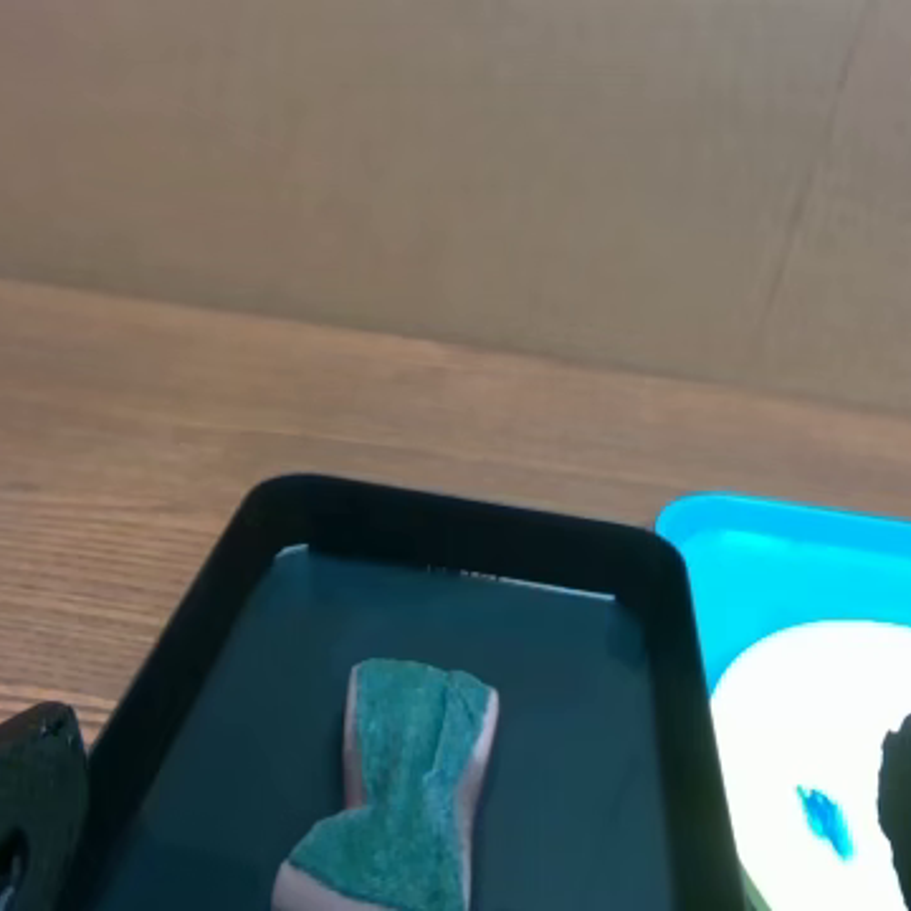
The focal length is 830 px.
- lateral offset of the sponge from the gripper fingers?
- left: 28 mm
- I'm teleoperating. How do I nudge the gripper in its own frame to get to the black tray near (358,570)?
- left: 57 mm, then down: 137 mm, then forward: 239 mm
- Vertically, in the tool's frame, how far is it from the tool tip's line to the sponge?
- down: 130 mm
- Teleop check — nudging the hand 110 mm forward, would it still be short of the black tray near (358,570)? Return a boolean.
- true
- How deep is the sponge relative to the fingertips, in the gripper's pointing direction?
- approximately 86 mm
